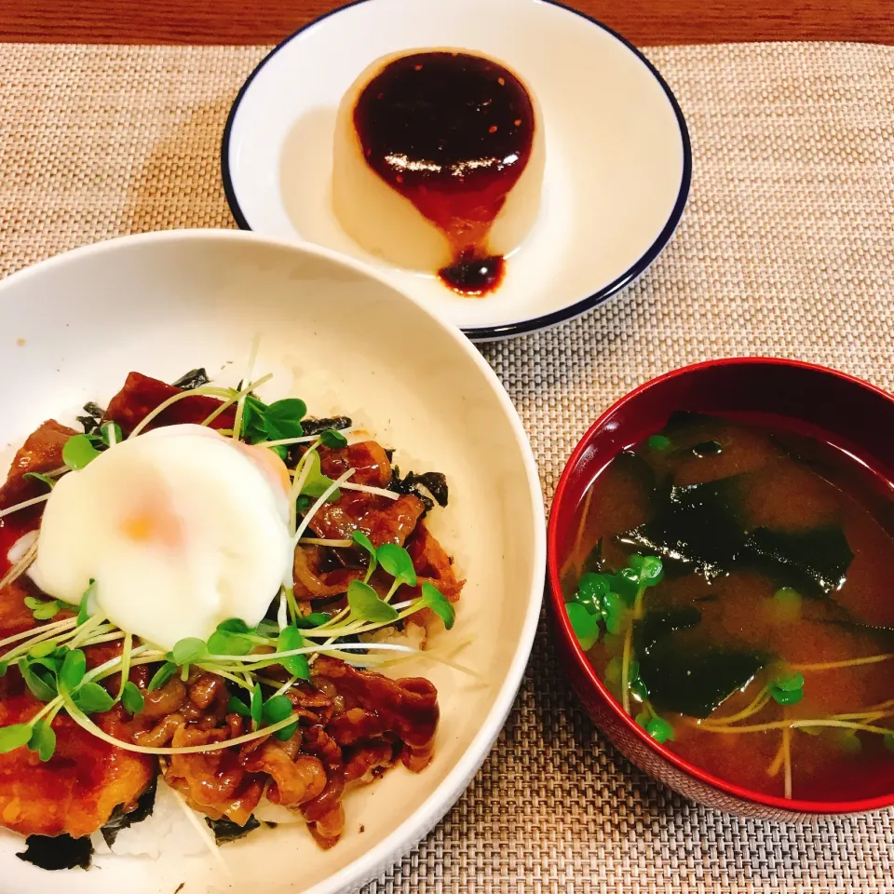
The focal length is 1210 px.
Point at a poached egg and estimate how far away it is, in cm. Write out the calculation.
Pixel: (169, 533)
Endpoints: (37, 551), (287, 518)
Apparent size = sqrt((287 - 37)**2 + (551 - 518)**2) = 252 px
Real size ~ 6.5 cm
Distance from the camera = focal length * real size / apparent size = 1210 * 6.5 / 252 = 31.2 cm
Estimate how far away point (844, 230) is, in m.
0.45
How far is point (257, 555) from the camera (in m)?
0.31
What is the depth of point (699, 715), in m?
0.32
